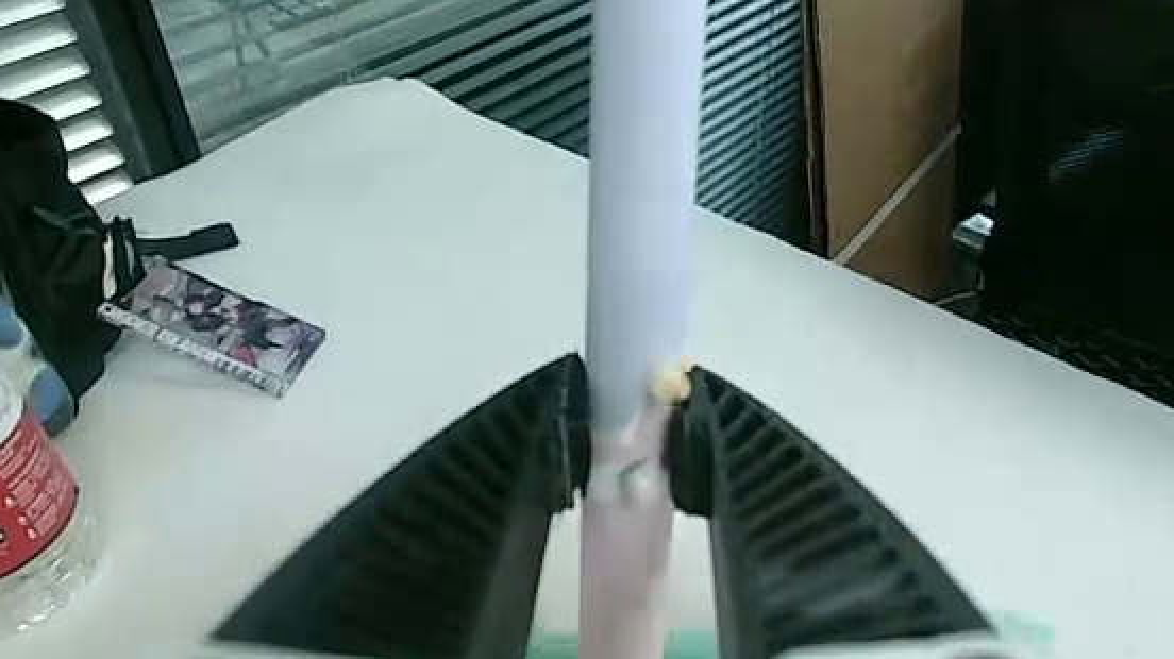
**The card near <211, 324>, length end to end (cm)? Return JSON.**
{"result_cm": 9}

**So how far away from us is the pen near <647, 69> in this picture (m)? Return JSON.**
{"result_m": 0.12}

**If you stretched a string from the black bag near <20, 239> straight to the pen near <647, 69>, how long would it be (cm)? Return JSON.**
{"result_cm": 42}

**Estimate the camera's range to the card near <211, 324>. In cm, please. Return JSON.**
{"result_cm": 50}

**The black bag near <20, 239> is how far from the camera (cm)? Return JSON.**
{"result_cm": 42}

